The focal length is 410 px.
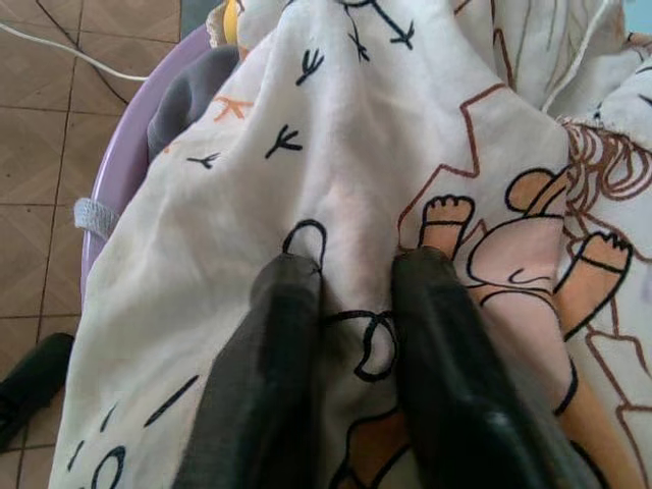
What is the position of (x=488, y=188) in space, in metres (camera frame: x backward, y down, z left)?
(-0.100, -0.012, -0.040)

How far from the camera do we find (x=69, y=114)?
2.501ft

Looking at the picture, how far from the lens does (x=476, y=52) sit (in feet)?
0.351

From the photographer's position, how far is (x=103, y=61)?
0.805m

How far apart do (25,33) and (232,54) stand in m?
0.892

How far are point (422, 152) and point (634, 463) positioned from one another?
0.077m

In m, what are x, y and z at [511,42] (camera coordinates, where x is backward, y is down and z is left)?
(-0.117, -0.057, -0.053)

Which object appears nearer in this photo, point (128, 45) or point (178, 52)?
point (178, 52)

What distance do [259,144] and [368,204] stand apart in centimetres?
3.2

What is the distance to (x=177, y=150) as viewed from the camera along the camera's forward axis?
0.123 m

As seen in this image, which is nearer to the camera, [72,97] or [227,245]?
[227,245]

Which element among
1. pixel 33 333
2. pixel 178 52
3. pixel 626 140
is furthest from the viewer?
pixel 33 333

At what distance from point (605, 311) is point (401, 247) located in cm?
4.9

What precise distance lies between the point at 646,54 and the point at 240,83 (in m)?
0.124

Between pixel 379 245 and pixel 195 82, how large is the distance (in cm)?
12.7

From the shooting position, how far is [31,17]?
2.619 ft

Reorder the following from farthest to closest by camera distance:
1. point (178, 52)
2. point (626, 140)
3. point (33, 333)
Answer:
point (33, 333) → point (178, 52) → point (626, 140)

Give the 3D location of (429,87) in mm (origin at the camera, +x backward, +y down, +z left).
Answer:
(-103, -39, -26)

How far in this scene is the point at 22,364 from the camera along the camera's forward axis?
0.600 meters

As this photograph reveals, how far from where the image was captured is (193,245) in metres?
0.100

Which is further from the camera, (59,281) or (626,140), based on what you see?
(59,281)

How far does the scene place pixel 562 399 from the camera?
3.09 inches

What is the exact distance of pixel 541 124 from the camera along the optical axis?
10.0 cm
